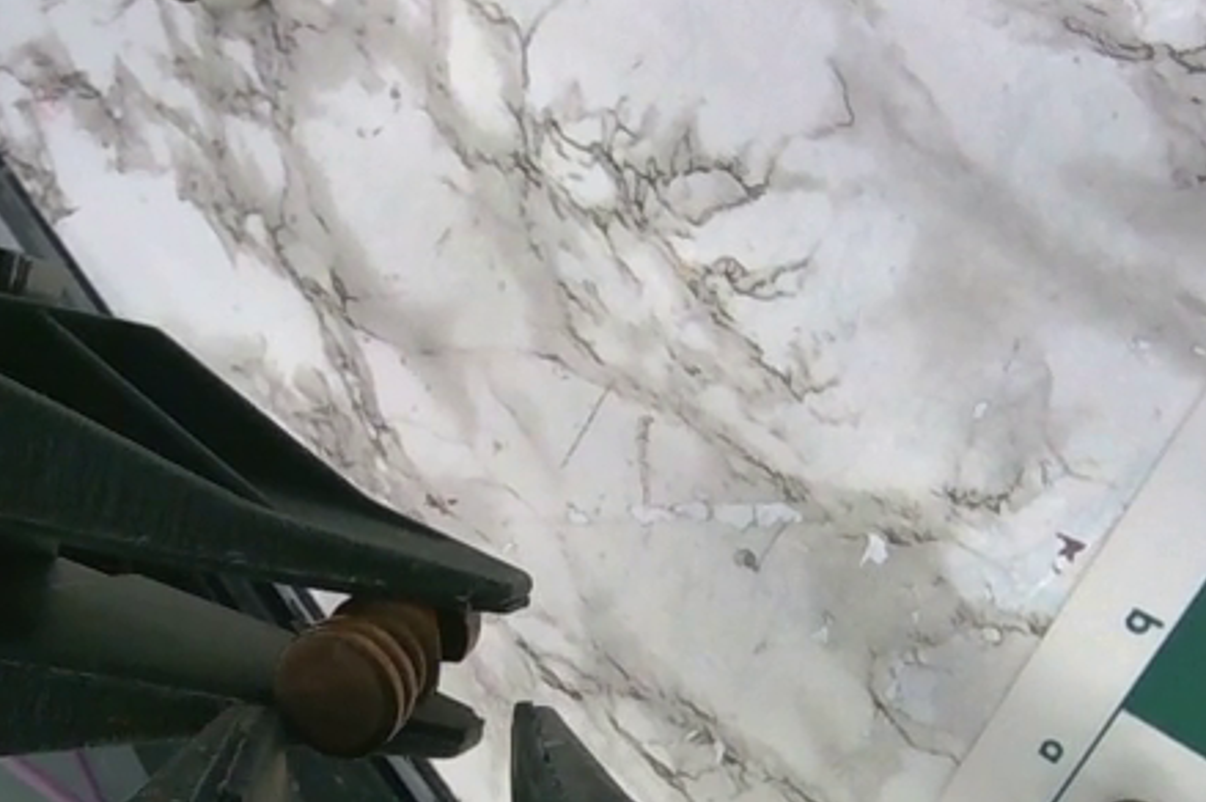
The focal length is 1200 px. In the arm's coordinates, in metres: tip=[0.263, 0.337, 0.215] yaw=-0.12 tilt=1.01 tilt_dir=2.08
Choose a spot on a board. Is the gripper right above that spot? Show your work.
Board: pixel (1179, 784)
Spot straight below the gripper: (971, 574)
Error right in the picture ≈ 0.048 m
Error up in the picture ≈ -0.044 m
Picture right, in the arm's axes = (cos(yaw), sin(yaw)) = (cos(-0.12), sin(-0.12)) = (0.993, -0.120)
Picture up, in the arm's axes = (-sin(yaw), cos(yaw)) = (0.120, 0.993)
Move = error right × picture right + error up × picture up = 0.048 × (0.993, -0.120) + (-0.044) × (0.120, 0.993) = (0.042, -0.049) m
Target = tip + move = (0.263, 0.337) + (0.042, -0.049) = (0.305, 0.288) m
Distance to move = √(0.042² + (-0.049)²) = 0.065 m
Lined up (within 0.02 m)? 0.065 ≥ 0.02, so no
